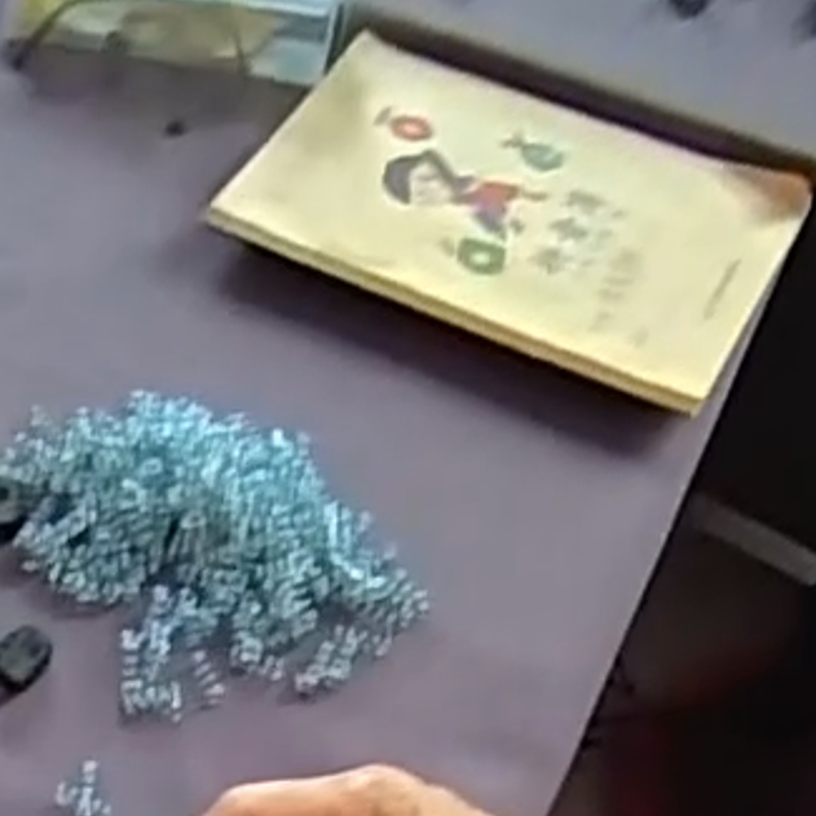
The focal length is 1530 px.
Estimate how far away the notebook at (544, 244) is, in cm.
61.1
